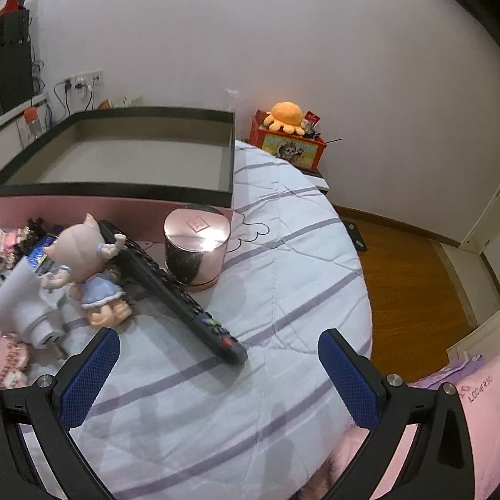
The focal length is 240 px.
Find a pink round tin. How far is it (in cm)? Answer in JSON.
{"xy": [197, 246], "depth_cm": 15.0}
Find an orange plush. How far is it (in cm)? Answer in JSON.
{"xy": [285, 116], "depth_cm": 85.2}
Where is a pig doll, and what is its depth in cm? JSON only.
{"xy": [87, 265], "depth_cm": 14.1}
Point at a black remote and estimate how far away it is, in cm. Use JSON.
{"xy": [176, 289], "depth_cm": 14.8}
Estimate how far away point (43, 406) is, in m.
0.049
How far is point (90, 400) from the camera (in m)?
0.073
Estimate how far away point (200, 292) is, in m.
0.182
